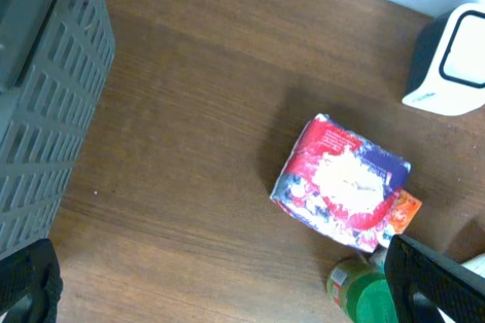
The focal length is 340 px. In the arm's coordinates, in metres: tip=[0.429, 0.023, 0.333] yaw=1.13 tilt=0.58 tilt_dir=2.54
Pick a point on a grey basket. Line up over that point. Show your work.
Grey basket: at (4, 45)
Where the gripper would land: (197, 194)
Gap right in the picture ≈ -0.110 m
Gap up in the picture ≈ 0.091 m
Picture right, in the arm's axes = (cos(yaw), sin(yaw)) = (cos(1.13), sin(1.13)) = (0.427, 0.904)
Picture up, in the arm's axes = (-sin(yaw), cos(yaw)) = (-0.904, 0.427)
Move = gap right × picture right + gap up × picture up = -0.110 × (0.427, 0.904) + 0.091 × (-0.904, 0.427) = (-0.129, -0.061) m
Target = tip + move = (0.429, 0.023) + (-0.129, -0.061) = (0.300, -0.038) m
Distance to move = √((-0.129)² + (-0.061)²) = 0.143 m
Lined up already (within 0.02 m)? 0.143 ≥ 0.02, so no
